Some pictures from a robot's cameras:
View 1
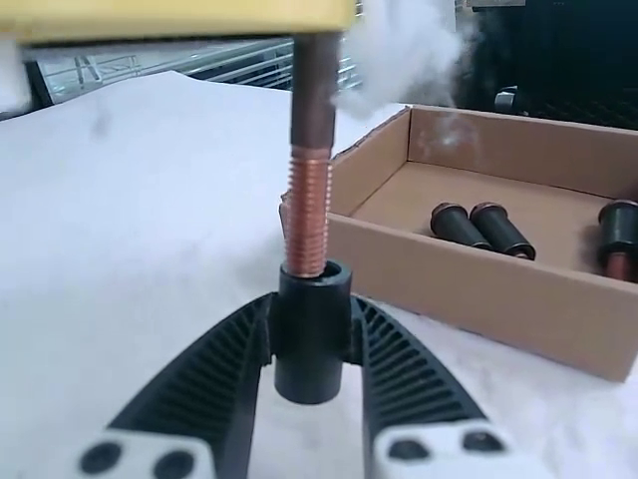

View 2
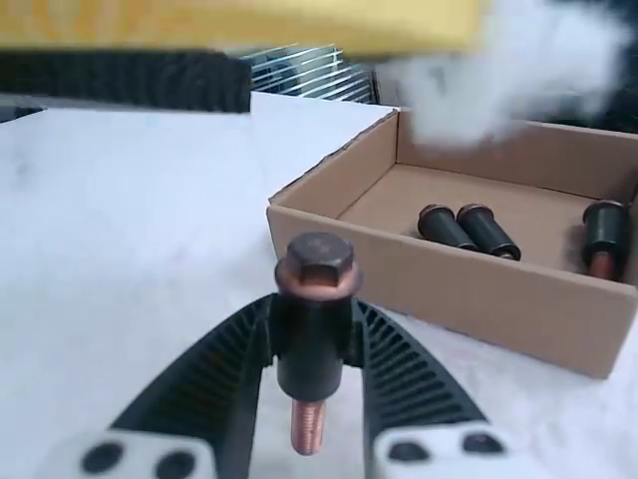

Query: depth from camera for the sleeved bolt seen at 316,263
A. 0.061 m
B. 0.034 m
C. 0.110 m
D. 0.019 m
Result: C.
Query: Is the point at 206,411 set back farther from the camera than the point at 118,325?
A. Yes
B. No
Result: B.
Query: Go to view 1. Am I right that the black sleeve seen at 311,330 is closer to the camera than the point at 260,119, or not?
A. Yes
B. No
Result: A.
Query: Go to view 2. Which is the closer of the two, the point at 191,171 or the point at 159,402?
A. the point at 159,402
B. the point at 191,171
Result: A.
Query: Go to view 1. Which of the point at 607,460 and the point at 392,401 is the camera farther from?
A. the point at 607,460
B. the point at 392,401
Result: A.
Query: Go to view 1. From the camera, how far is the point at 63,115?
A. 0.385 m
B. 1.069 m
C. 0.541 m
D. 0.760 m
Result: C.
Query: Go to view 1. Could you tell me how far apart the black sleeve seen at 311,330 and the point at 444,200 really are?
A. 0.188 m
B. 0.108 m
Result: A.
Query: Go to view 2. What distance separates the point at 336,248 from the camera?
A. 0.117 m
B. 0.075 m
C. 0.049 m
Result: A.
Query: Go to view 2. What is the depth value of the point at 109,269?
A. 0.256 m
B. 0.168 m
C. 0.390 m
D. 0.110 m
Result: A.
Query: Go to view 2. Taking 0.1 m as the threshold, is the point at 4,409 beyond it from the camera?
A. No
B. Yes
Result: B.
